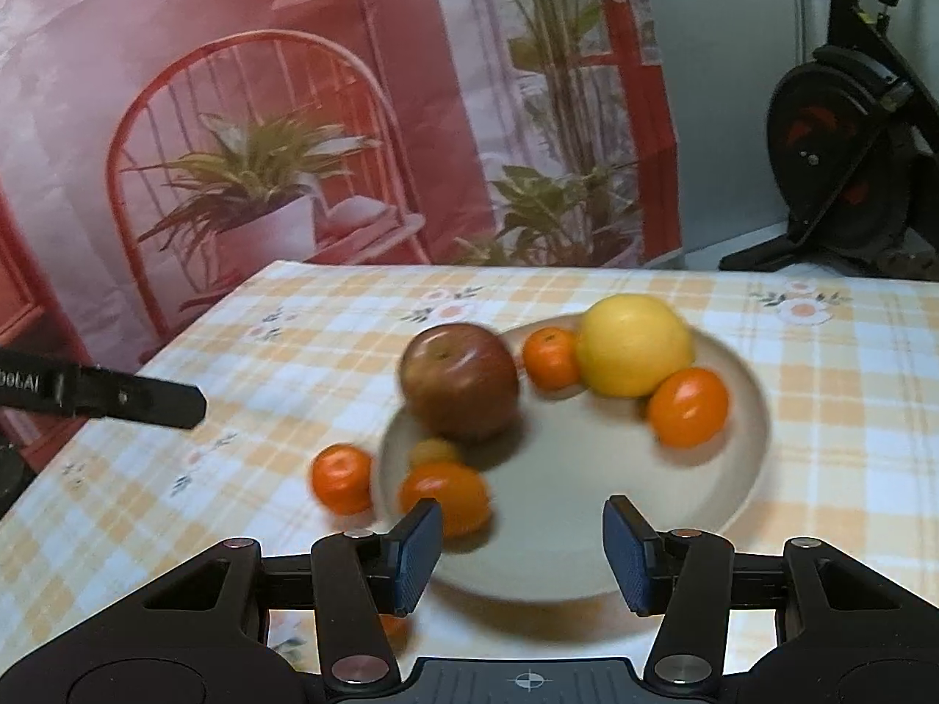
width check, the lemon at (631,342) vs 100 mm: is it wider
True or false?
False.

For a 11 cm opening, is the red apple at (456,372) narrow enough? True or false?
True.

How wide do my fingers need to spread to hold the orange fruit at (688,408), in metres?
Roughly 0.040 m.

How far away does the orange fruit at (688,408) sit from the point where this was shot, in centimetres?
Roughly 24.8 cm.

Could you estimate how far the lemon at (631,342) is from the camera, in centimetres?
Roughly 26.7 cm.

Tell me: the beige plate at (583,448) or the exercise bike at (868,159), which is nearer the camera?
The beige plate.

